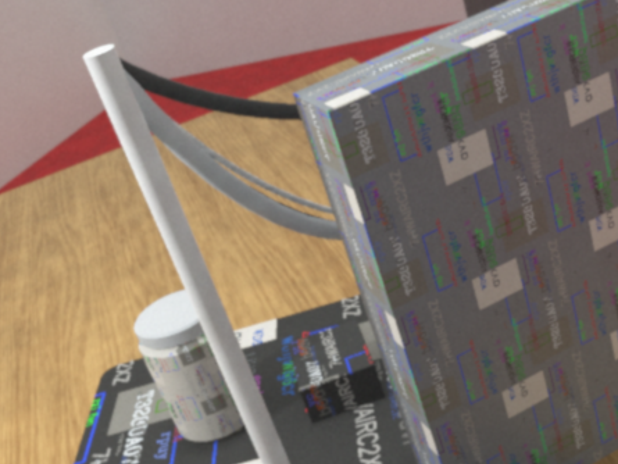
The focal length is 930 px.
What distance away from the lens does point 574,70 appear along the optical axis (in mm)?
547

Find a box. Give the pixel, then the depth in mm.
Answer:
(335,371), 795 mm

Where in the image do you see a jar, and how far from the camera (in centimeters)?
(186,370), 78.6 centimeters

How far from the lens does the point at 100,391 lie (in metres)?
0.97

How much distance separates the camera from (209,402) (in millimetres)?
801

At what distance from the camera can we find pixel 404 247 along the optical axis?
542mm

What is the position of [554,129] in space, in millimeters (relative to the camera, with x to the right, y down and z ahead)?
(147, -61, 555)

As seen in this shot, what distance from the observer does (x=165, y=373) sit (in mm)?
792

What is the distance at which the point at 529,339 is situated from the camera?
1.958ft

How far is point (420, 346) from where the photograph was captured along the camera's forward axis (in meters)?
0.57

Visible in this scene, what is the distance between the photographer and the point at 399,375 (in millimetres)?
603
